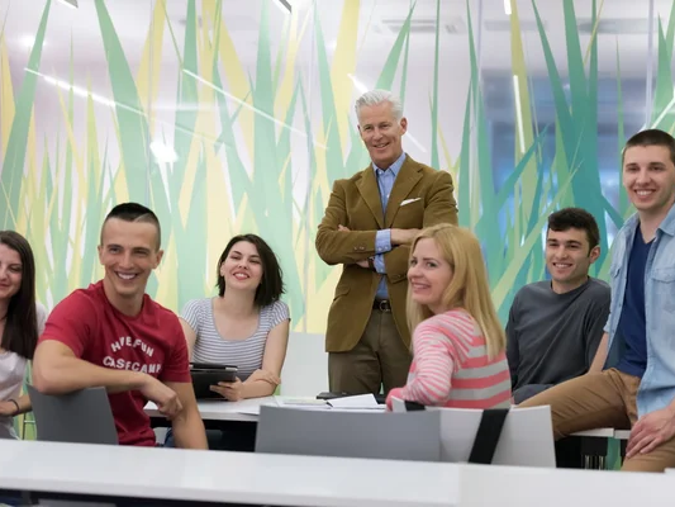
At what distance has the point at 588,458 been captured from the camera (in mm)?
3140

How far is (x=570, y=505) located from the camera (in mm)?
1069

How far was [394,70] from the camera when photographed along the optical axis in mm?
5488

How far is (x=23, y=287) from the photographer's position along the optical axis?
10.9 feet

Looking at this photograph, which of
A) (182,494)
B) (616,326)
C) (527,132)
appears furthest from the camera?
(527,132)

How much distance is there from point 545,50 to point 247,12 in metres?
1.77

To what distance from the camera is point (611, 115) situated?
5165 millimetres

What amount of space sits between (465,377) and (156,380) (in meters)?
0.77

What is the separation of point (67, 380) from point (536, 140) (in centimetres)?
360

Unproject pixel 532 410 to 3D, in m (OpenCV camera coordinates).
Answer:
(0.36, 0.29, 1.75)

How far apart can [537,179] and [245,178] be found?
5.66ft

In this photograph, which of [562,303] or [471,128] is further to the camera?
[471,128]

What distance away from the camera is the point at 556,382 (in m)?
3.47

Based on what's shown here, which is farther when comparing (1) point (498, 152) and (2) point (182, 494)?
(1) point (498, 152)

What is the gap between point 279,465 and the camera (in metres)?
1.25

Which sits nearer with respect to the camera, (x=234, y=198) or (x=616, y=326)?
(x=616, y=326)

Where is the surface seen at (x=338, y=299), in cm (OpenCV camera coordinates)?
(1, 18, 371)

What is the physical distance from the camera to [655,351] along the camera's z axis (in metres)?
2.87

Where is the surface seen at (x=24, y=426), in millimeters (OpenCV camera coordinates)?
(-1753, 969, 5352)

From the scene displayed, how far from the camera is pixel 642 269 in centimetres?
302

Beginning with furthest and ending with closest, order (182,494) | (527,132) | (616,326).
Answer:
(527,132) → (616,326) → (182,494)

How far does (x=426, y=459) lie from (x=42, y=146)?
5053 millimetres

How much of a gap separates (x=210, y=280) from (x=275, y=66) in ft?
4.37
